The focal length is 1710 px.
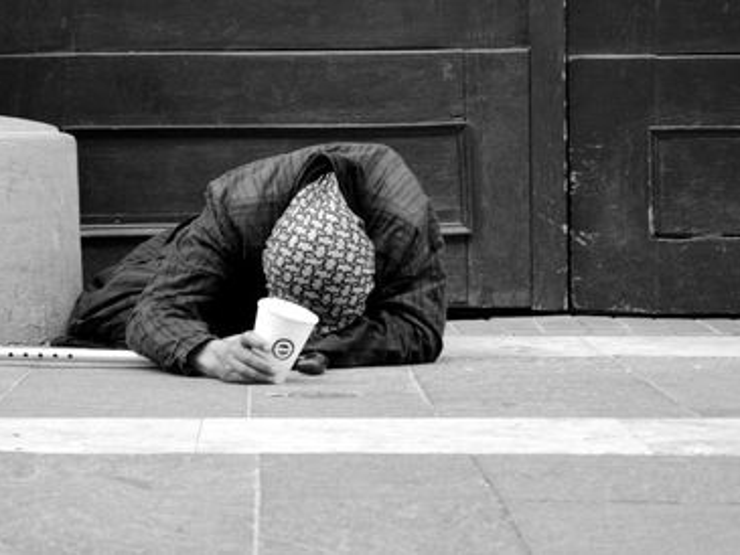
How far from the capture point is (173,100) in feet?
20.7

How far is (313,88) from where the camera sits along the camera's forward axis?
20.7 ft

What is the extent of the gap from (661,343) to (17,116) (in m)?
2.48

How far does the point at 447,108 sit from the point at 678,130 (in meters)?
0.85

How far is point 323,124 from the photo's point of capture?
6310 millimetres

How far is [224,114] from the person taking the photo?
6.31 metres

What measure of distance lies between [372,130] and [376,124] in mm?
27

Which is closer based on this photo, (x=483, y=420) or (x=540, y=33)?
(x=483, y=420)

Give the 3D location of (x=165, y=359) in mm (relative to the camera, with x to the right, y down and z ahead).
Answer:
(-585, 235, 4866)

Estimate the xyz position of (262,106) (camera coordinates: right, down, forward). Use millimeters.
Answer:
(-397, -634, 6305)

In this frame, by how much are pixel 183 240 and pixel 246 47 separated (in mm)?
1448

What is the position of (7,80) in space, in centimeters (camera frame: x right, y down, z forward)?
(-134, -73, 629)

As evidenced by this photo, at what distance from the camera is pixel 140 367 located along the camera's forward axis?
5118 mm

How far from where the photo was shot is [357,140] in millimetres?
6333

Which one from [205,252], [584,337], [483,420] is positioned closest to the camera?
[483,420]

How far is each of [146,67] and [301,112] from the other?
0.59m

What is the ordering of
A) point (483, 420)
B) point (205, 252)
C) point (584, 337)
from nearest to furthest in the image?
point (483, 420)
point (205, 252)
point (584, 337)

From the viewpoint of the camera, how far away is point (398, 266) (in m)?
5.06

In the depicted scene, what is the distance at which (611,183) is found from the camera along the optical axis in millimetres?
6371

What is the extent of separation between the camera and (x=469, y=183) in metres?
6.35

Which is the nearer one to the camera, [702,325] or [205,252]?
[205,252]

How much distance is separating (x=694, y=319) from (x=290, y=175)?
2151 mm

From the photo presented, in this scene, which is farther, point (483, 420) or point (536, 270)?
point (536, 270)
